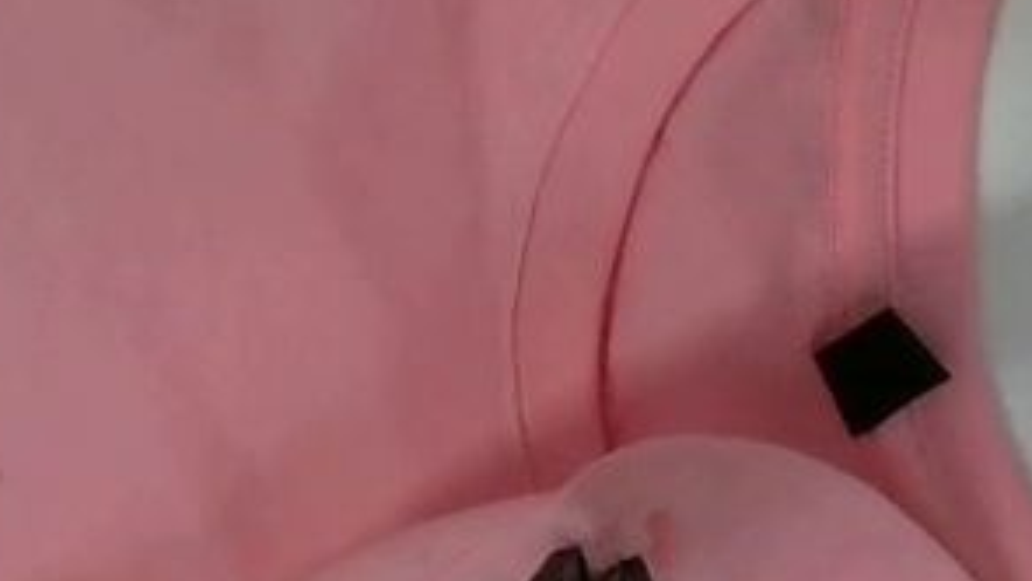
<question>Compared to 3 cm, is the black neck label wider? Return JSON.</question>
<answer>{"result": false}</answer>
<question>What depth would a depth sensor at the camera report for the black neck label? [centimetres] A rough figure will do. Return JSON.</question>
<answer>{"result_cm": 23}</answer>
